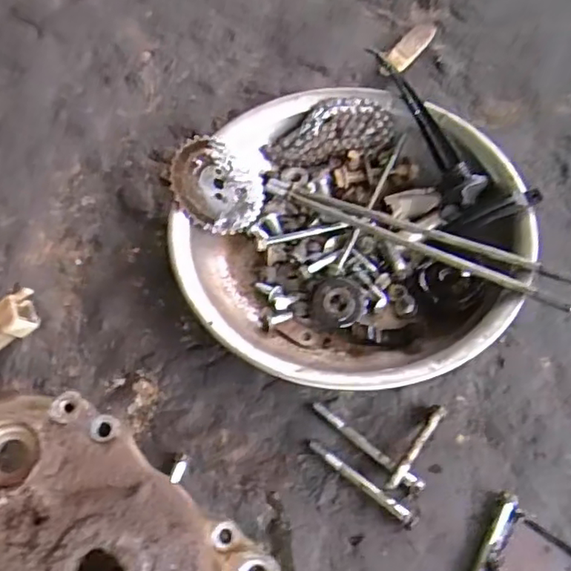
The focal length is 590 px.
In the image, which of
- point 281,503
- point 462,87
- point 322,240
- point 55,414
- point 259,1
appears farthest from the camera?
point 259,1

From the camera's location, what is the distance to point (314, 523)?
11.90 inches

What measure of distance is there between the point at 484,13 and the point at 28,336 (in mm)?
433

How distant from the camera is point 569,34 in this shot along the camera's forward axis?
483 millimetres

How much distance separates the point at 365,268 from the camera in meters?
0.365

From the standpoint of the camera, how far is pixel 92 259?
0.388 meters

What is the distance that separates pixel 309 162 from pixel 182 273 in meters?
0.129

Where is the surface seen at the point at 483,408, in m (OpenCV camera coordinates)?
(0.111, 0.069, 0.335)

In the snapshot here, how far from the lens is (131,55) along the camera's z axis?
0.474m

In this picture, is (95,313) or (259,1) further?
(259,1)

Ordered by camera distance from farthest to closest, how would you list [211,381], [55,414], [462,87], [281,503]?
[462,87] → [211,381] → [281,503] → [55,414]

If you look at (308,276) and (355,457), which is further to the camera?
(308,276)

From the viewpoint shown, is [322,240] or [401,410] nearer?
[401,410]

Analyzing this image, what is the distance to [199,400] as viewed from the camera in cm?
33.8

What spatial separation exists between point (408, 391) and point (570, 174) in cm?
19.9

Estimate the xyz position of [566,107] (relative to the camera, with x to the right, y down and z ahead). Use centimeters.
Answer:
(20.7, -13.1, 43.7)

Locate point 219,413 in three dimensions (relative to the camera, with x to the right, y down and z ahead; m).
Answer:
(-0.037, 0.072, 0.333)

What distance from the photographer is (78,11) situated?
0.489m

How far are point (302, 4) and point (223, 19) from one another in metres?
0.073

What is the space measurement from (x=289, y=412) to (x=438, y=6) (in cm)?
38.5

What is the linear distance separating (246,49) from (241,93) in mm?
52

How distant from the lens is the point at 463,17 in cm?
50.0

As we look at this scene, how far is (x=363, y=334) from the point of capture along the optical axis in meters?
0.346
